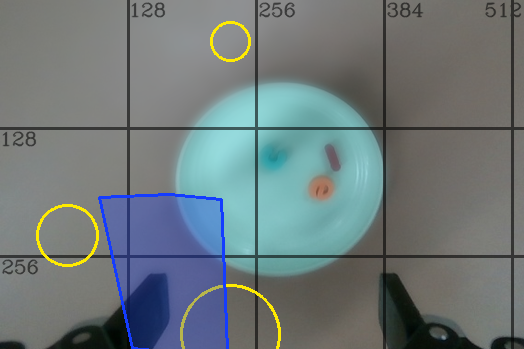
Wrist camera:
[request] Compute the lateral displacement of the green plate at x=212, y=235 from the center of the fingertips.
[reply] Left 7.5 centimeters
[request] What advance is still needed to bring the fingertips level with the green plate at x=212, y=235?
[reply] 18.8 centimeters
